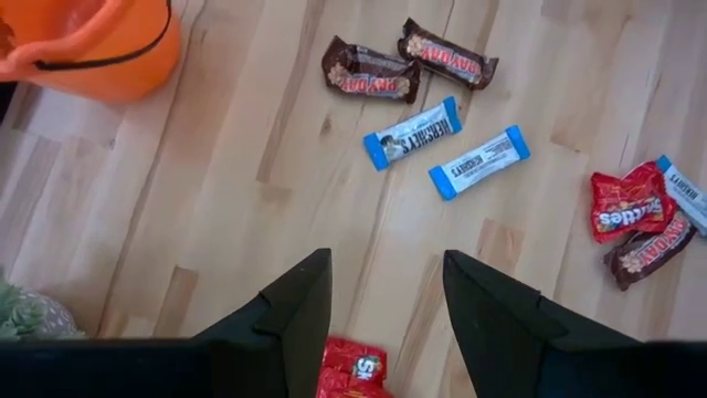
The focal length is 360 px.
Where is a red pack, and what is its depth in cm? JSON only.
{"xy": [634, 206], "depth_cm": 33.5}
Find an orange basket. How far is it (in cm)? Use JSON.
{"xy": [90, 48], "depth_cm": 20.1}
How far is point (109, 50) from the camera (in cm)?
21.2
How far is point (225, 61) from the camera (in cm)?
33.6
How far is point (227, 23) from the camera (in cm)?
33.8
